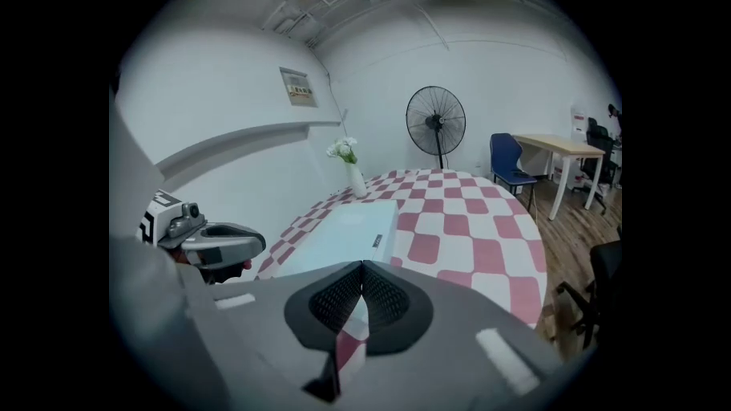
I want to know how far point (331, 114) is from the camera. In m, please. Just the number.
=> 1.444
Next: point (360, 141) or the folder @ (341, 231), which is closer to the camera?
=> folder @ (341, 231)
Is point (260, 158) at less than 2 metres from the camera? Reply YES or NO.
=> YES.
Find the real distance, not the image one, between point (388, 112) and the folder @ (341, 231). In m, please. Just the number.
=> 1.734
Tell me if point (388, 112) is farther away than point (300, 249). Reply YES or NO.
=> YES.
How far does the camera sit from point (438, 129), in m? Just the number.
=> 1.108
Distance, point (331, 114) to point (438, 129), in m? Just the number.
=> 1.379
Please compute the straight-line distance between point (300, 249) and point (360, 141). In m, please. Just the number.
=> 1.808
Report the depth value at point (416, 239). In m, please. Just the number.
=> 0.282
